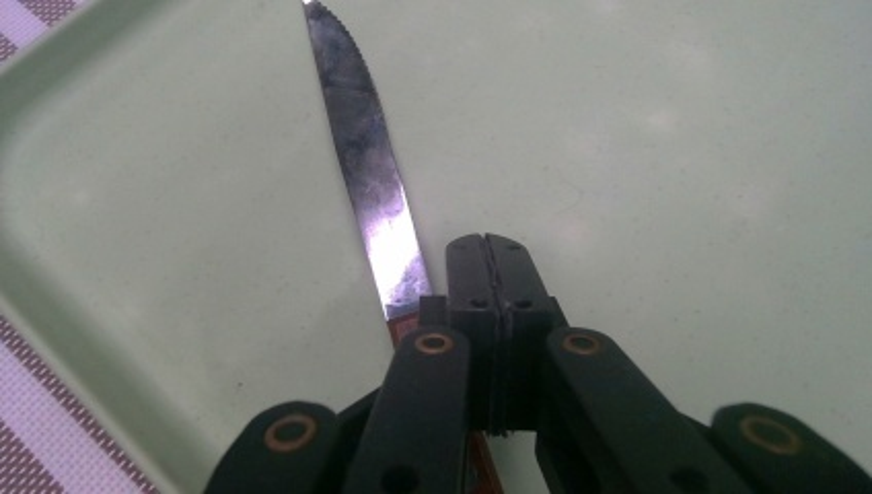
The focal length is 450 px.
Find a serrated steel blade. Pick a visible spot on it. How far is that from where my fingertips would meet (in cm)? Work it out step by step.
Where the fingertips would meet: at (474, 276), depth ≈ 11.4 cm
Serrated steel blade: at (362, 155), depth ≈ 12.6 cm
Forward = object depth - fingertip depth = 12.6 - 11.4 = 1.2 cm
Right of the fingertips ≈ -3.0 cm
Down from the fingertips ≈ -3.3 cm
Straight-line distance = √(forward² + right² + down²) = √(1.2² + (-3.0)² + (-3.3)²) = 4.6 cm
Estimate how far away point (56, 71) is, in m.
0.128
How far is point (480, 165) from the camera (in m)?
0.127
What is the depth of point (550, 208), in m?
0.123
